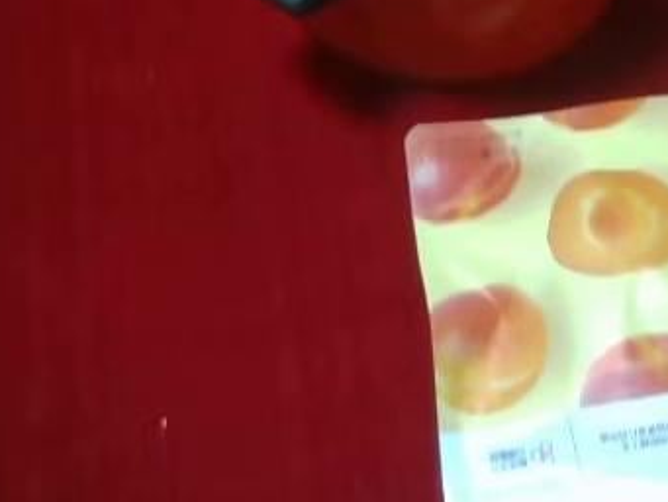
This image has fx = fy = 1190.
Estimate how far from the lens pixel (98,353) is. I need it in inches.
That's 16.1 inches.
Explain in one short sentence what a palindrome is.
A palindrome is a word or phrase that reads the same forwards and backwards.
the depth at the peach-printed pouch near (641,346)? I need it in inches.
Estimated at 14.7 inches.
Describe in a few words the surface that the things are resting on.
A plain dark red surface
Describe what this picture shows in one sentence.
A pale packet printed with peach-like fruit lies on a dark red surface, with part of a blurry reddish-orange rounded object at the top edge.
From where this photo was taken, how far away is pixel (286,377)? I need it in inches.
It's roughly 15.7 inches from the lens.
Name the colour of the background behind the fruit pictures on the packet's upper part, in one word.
Yellow
